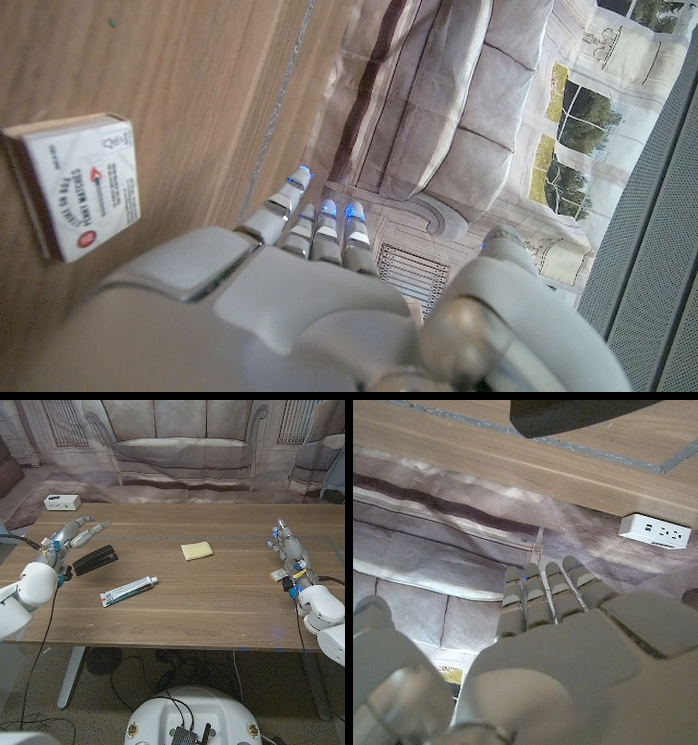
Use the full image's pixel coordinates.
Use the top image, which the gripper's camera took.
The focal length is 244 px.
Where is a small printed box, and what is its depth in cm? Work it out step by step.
Position in the image: (81, 179)
Endpoints: (65, 119), (85, 253)
Size in pixels = √((85 - 65)² + (253 - 119)²) = 135 px
Real size ≈ 5.3 cm
Depth = focal length × real size / size in pixels = 244 × 5.3 / 135 = 9.6 cm
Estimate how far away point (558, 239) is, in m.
0.606
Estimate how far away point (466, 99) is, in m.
0.527
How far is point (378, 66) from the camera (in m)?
0.548
